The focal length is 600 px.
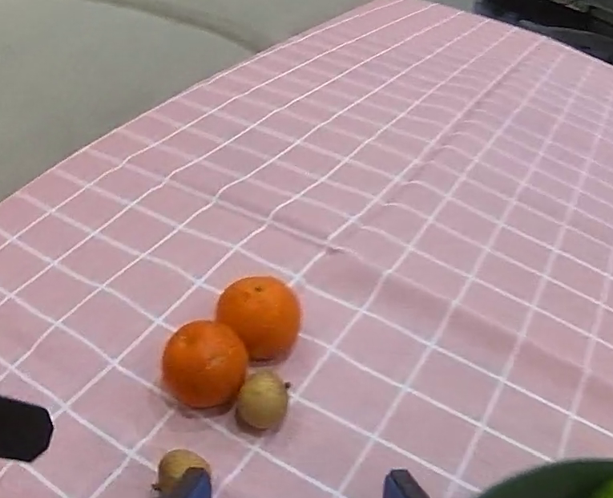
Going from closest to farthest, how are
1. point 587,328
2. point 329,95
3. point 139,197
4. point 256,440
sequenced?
point 256,440 → point 587,328 → point 139,197 → point 329,95

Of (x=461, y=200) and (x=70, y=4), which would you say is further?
(x=70, y=4)

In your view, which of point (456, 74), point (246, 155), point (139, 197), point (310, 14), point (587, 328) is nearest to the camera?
point (587, 328)

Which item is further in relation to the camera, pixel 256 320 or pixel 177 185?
pixel 177 185

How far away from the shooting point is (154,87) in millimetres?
611

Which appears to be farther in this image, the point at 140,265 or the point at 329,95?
the point at 329,95

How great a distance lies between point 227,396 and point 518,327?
190 millimetres

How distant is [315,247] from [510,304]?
13.4cm

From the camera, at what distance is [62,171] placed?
452 mm

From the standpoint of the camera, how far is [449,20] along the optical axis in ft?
2.88

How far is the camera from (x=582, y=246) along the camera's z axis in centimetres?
43.9

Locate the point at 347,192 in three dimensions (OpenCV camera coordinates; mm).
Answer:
(31, -43, 453)

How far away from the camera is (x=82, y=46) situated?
0.67 meters

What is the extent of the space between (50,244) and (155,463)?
7.37 inches

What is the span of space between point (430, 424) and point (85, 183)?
30.9 cm

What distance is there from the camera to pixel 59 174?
1.475 feet

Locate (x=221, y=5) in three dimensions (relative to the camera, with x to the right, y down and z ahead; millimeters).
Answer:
(-120, -355, 815)

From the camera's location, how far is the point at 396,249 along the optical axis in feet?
1.33

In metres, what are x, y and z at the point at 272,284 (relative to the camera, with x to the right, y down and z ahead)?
(-0.018, 0.018, 0.316)

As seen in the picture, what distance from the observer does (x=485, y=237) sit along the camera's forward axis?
429 mm

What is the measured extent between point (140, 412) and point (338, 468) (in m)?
0.10

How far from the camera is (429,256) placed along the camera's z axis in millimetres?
405

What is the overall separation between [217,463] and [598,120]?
1.979ft
